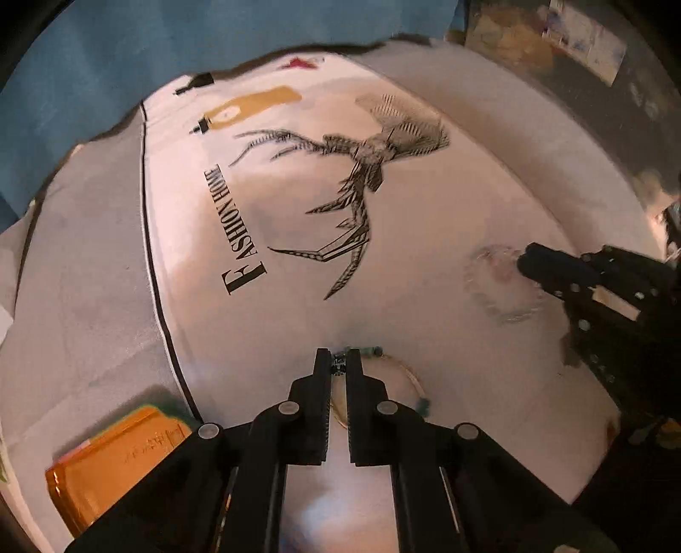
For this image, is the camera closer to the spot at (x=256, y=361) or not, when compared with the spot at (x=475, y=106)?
yep

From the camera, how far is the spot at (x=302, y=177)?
~189 millimeters

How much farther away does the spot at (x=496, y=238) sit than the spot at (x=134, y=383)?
~40 millimeters

